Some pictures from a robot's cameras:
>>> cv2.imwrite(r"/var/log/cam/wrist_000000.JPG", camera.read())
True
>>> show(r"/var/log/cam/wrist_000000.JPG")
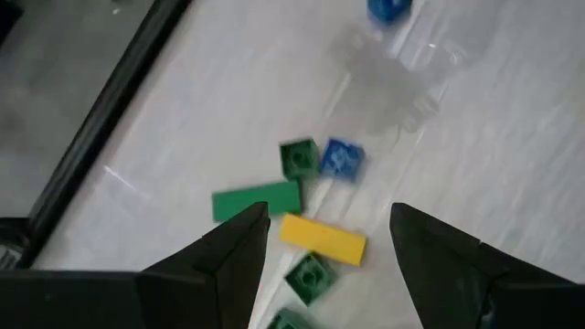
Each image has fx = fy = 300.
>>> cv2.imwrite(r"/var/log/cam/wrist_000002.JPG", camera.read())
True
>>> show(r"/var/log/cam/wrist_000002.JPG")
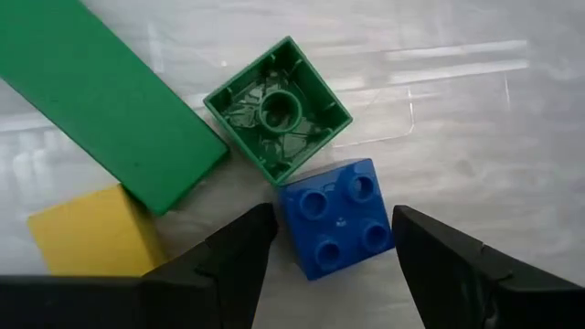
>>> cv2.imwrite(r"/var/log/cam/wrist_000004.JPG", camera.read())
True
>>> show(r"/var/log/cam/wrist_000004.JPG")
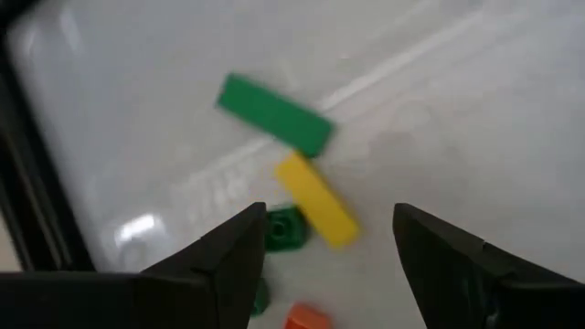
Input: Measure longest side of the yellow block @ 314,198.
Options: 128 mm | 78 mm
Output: 78 mm
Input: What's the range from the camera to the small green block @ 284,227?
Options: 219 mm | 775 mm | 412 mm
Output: 219 mm
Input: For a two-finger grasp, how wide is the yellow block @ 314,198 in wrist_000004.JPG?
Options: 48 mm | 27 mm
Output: 27 mm
